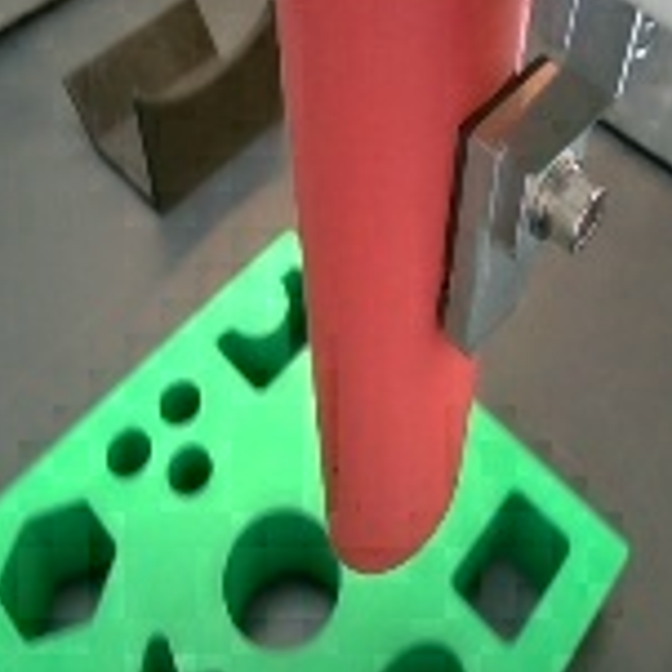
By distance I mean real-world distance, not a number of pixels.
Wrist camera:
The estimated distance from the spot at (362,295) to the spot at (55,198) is 17.1 inches.
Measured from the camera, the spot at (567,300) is 18.0 inches away.
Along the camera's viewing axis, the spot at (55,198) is 20.0 inches out.
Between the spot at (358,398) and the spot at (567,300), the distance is 13.5 inches.
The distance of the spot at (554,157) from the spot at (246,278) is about 12.0 inches.
